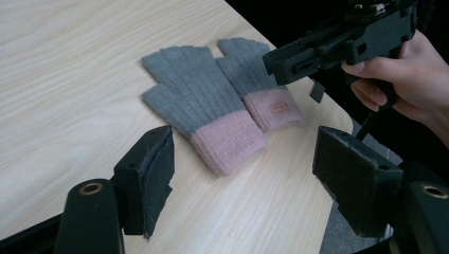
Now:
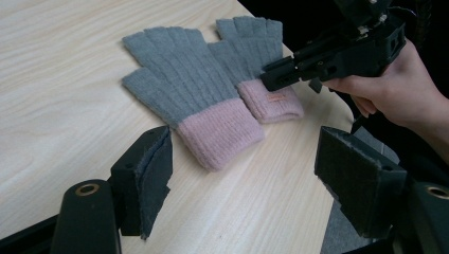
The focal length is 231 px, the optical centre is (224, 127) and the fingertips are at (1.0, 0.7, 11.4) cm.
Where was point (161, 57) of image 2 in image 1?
[175, 74]
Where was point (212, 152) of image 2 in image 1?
[221, 159]
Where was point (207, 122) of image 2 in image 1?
[217, 132]
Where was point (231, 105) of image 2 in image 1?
[238, 116]
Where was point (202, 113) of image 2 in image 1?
[212, 124]
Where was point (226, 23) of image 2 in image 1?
[227, 42]
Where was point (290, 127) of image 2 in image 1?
[292, 135]
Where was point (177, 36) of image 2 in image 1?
[189, 54]
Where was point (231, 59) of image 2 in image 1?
[237, 73]
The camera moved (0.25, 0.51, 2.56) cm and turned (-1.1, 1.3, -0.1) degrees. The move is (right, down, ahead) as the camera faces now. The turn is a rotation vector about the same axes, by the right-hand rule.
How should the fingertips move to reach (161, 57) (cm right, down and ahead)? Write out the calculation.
Same point in image 1: (175, 74)
Lens distortion: small
Corrected for the turn = (175, 74) rotated by (1.1, -1.3, 0.1) degrees = (169, 69)
Disparity in y = 69 - 57 = 12 px
Pixels from centre = 69 - 127 = -58 px
Depth = (focal length * move down - pixels from centre * move ahead) / disparity = (231 * 0.51 - (-58) * 2.56) / 12 = (117.81 - (-148.48)) / 12 = 266.29 / 12 = 22.2 cm
Right of the camera = (x - centre x) * depth / focal length = (161 - 224) * 22.2 / 231 = -6.1 cm
Down from the camera = (y - centre y) * depth / focal length = (57 - 127) * 22.2 / 231 = -6.7 cm
Offset = (right, down, depth) - fingertips = (-6.1, -6.7, 22.2) - (1.0, 0.7, 11.4) = (-7.1, -7.4, 10.8) cm
Between the fingers? no
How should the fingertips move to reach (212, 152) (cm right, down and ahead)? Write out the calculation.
Same point in image 1: (221, 159)
Lens distortion: small
Corrected for the turn = (221, 159) rotated by (1.1, -1.3, 0.1) degrees = (216, 154)
Disparity in x = 216 - 212 = 4 px, too small to triangulate
Depth by eye ~ 18.9 cm
Right of the camera = (x - centre x) * depth / focal length = (212 - 224) * 18.9 / 231 = -1.0 cm
Down from the camera = (y - centre y) * depth / focal length = (152 - 127) * 18.9 / 231 = 2.0 cm
Offset = (right, down, depth) - fingertips = (-1.0, 2.0, 18.9) - (1.0, 0.7, 11.4) = (-2.0, 1.3, 7.5) cm
Between the fingers? no
